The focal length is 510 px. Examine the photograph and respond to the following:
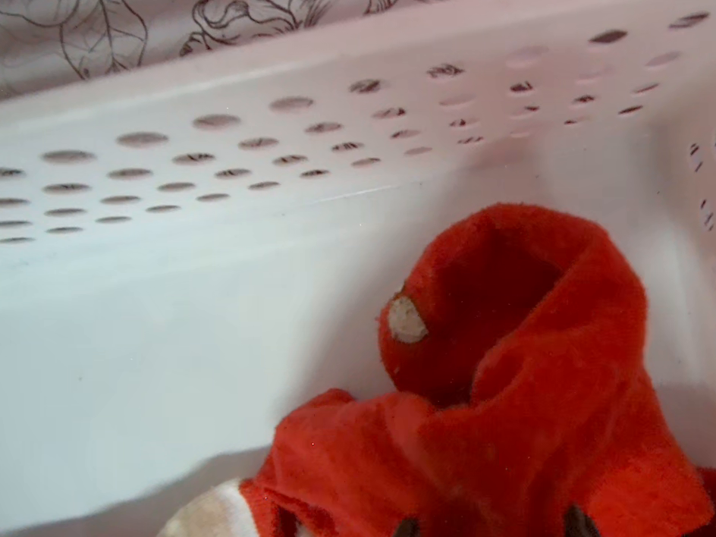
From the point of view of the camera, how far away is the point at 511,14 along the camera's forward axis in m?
0.078

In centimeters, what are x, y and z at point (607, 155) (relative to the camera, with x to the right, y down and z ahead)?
(7.8, -3.3, 14.5)

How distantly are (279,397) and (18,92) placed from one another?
130mm

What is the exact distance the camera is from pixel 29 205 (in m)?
0.143

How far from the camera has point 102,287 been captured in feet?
0.633

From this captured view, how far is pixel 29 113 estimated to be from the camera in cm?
10.2

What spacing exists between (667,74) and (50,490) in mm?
221

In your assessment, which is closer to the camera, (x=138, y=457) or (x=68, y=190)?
(x=68, y=190)

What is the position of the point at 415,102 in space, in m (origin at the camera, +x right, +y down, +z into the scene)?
(0.013, -0.032, 0.107)

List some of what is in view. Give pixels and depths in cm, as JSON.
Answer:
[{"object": "white basket", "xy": [328, 71], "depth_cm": 9.0}]

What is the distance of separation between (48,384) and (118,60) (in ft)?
0.334

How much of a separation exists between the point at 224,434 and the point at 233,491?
19 millimetres

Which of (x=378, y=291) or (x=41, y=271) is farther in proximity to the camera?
(x=41, y=271)

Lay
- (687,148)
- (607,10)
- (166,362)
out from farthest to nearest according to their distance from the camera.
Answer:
(166,362) → (687,148) → (607,10)

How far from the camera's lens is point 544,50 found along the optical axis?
3.48 inches

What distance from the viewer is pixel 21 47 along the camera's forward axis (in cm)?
20.5

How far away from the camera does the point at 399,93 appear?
3.99 inches

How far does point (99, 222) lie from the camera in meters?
0.167
